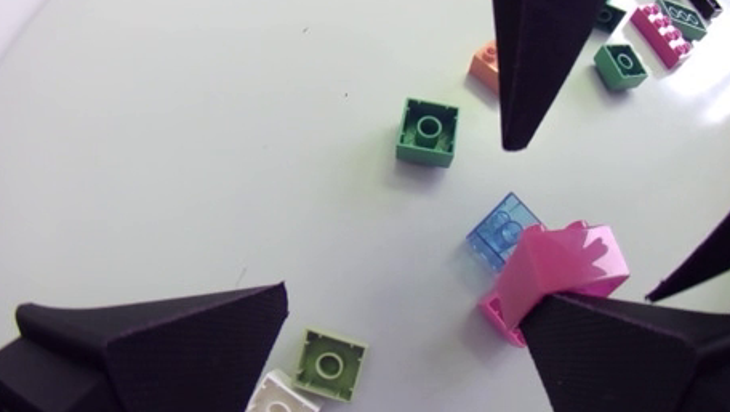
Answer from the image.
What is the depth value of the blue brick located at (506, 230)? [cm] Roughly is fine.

18 cm

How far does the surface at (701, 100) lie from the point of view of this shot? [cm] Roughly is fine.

21 cm

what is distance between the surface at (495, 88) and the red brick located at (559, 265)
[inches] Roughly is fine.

7 in

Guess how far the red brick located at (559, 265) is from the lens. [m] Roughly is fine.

0.09 m

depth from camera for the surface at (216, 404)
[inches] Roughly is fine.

3 in

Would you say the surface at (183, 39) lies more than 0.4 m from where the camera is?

No

